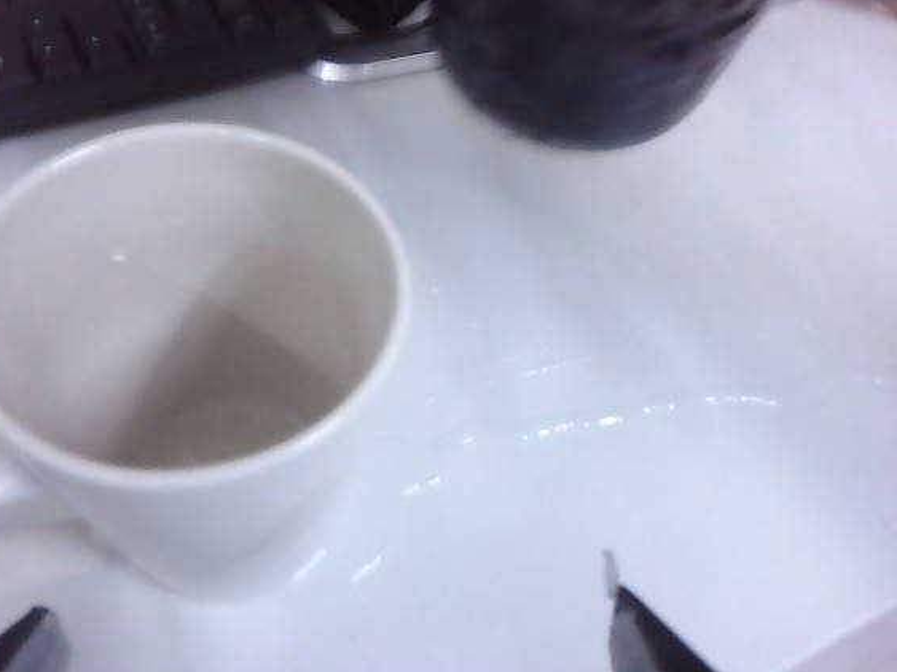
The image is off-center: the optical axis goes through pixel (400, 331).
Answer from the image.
Tell me the x, y, z offset in millimetres from the gripper's fingertips to the white cup, along camera axes x right, y up, z backward.
Answer: (-51, 45, -101)
